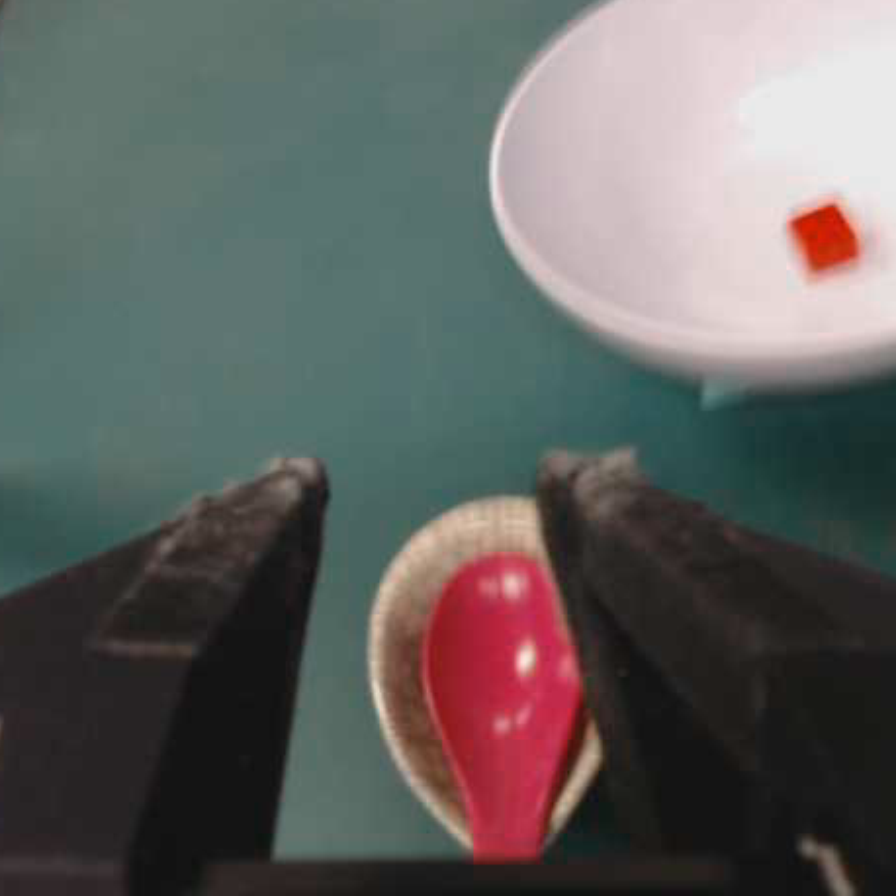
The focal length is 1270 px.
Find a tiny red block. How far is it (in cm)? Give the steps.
Location: (824, 235)
Edge pixels: (813, 211), (839, 266)
Span in pixels = √((839 − 813)² + (266 − 211)²) = 61 px
Physical span ≈ 1.7 cm
Distance from the camera = focal length × physical span ÷ span in pixels = 1270 × 1.7 ÷ 61 = 35.4 cm
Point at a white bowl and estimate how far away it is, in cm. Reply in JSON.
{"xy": [738, 92], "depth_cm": 37.6}
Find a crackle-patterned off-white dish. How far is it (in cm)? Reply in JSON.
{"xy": [490, 525], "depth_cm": 31.7}
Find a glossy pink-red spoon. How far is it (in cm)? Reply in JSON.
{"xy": [499, 656], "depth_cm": 29.7}
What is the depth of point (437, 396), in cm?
38.5
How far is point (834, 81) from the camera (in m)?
0.371
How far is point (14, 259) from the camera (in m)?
0.491
